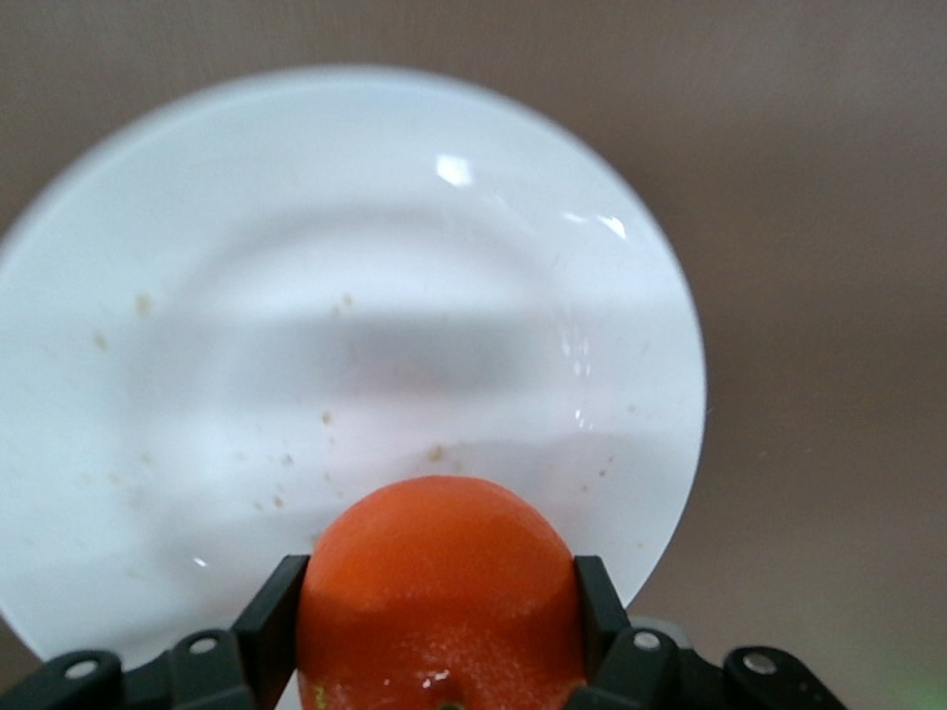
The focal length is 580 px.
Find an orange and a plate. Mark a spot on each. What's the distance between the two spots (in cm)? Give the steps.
Orange: pixel (438, 605), depth ~ 12.5 cm
Plate: pixel (314, 287), depth ~ 18.5 cm
Offset across the image ~ 8.9 cm
Depth offset = 18.5 - 12.5 = 6.0 cm
Straight-line distance = sqrt(offset across the image**2 + depth offset**2) = sqrt(8.9**2 + 6.0**2) = 10.7 cm
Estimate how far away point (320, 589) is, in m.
0.135
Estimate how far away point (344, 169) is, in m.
0.167
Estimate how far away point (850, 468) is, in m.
0.274
